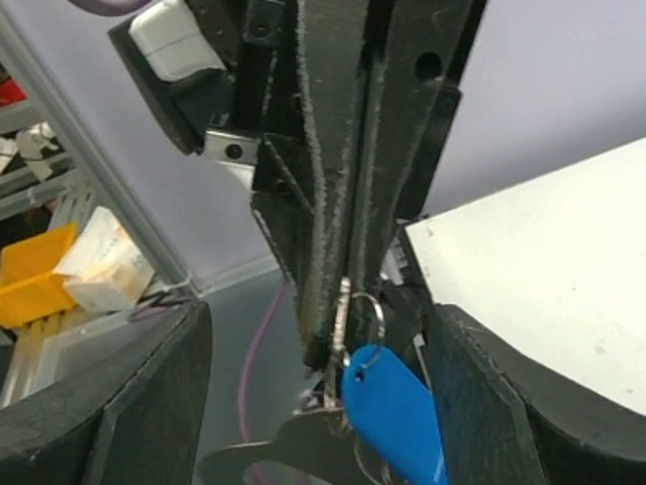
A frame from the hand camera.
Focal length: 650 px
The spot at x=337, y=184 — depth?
I'd say 161 mm.
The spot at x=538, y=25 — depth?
I'd say 771 mm.
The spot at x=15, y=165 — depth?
I'd say 1375 mm.
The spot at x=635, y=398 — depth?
I'd say 596 mm.
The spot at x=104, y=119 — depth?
I'd say 758 mm.
